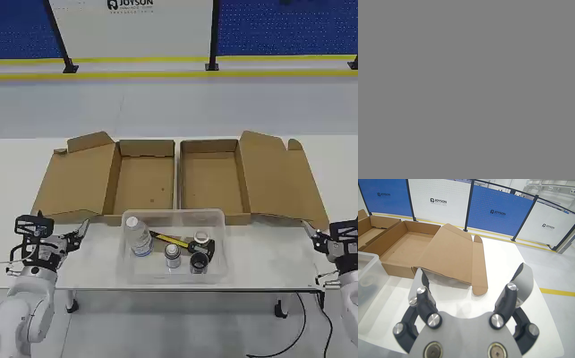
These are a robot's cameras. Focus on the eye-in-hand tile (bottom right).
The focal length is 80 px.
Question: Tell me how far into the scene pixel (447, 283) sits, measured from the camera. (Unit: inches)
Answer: approximately 12.3 inches

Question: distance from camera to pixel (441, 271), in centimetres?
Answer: approximately 28.4 centimetres

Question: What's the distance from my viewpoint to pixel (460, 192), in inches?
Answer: approximately 68.5 inches

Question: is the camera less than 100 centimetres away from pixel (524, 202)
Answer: nope

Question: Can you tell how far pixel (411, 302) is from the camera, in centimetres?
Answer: approximately 7.8 centimetres

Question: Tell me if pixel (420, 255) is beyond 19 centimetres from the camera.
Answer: yep

